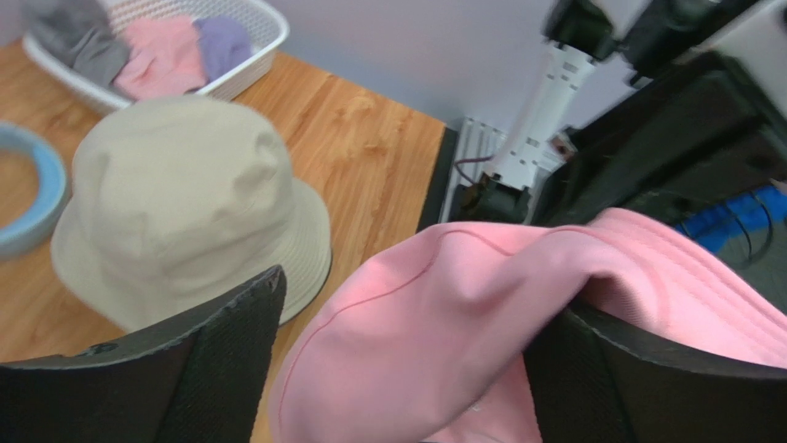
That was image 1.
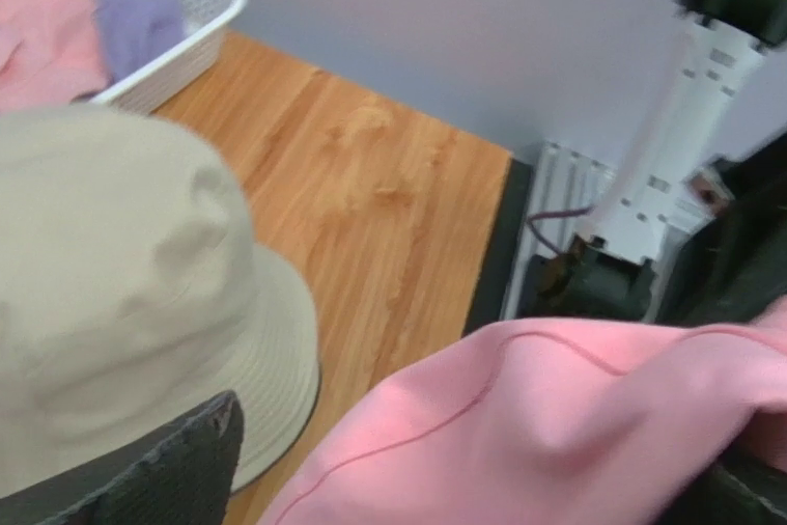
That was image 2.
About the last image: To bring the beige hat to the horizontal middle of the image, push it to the right.
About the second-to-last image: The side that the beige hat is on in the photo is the left.
